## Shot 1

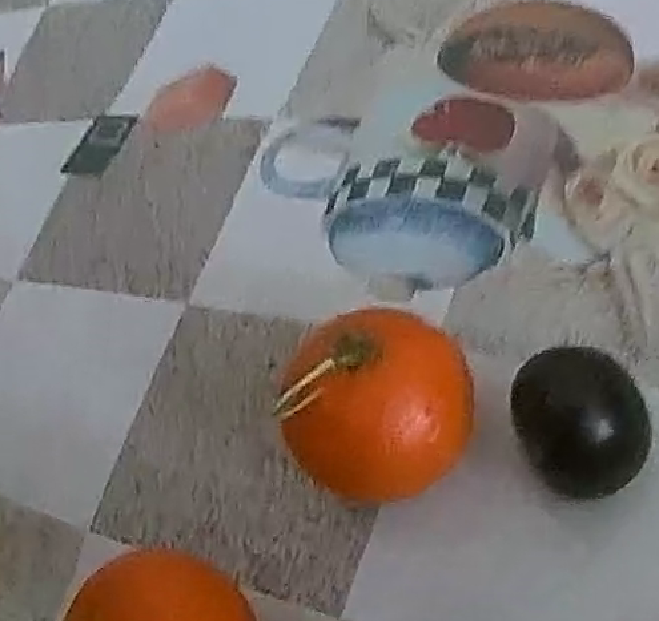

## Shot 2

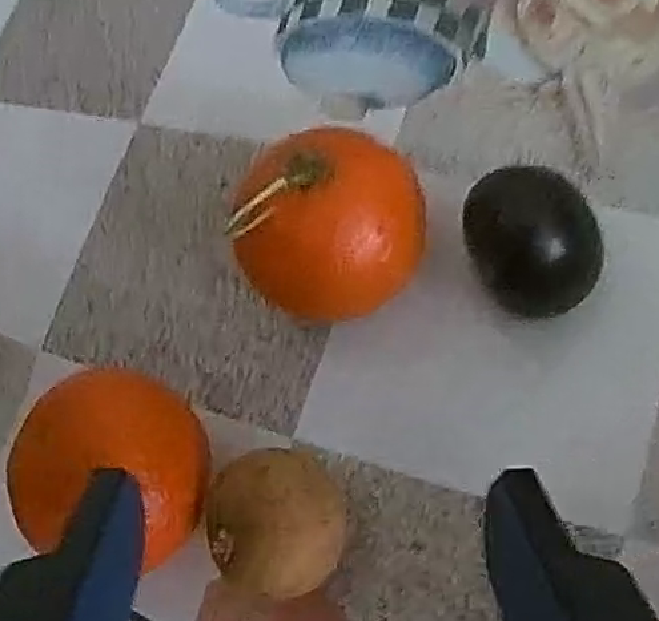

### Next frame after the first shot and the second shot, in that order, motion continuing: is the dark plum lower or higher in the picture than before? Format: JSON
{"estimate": "higher"}

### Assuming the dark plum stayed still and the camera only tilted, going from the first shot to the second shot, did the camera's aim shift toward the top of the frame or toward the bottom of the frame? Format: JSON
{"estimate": "toward the bottom of the frame"}

